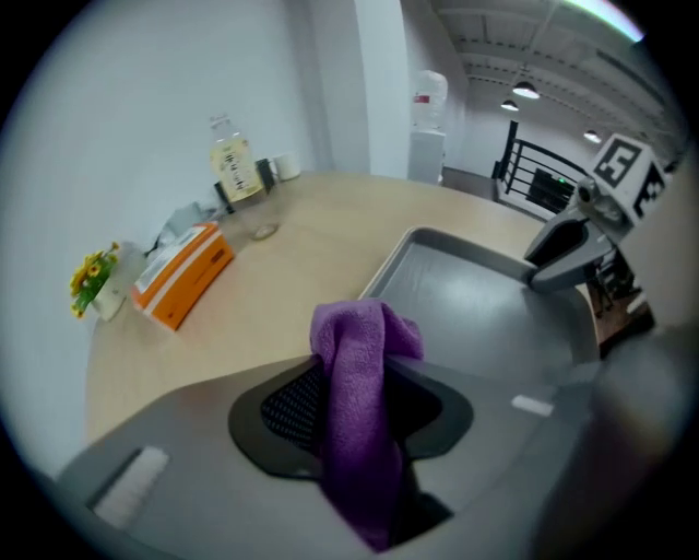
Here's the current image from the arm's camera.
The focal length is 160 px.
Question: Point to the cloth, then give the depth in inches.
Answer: [351, 339], 3.3 in

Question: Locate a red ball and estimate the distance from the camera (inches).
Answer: No red ball in view, so I can't say.

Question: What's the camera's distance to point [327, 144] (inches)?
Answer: 30.6 in

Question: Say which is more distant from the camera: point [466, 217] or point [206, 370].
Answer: point [466, 217]

